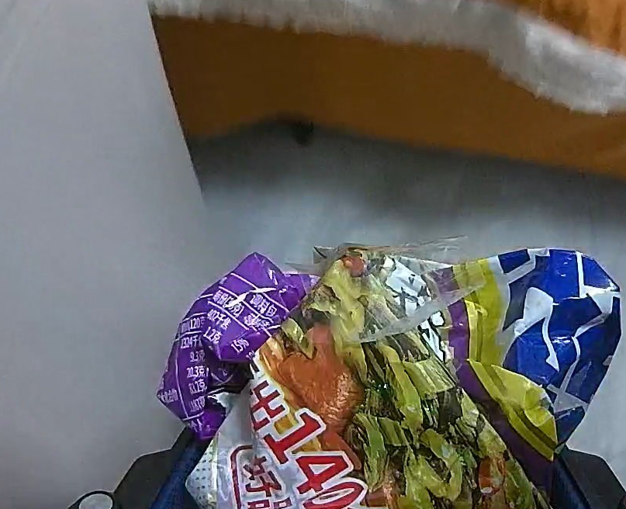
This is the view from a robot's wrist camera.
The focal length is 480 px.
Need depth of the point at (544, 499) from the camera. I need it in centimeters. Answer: I'd say 6.8 centimeters.
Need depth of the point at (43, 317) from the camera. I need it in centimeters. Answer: I'd say 19.4 centimeters.
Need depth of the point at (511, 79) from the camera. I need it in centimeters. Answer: I'd say 49.6 centimeters.
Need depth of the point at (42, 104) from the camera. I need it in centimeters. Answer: I'd say 17.7 centimeters.
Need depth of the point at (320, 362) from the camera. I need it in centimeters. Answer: I'd say 7.7 centimeters.
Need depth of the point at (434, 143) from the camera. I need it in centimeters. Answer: I'd say 71.4 centimeters.
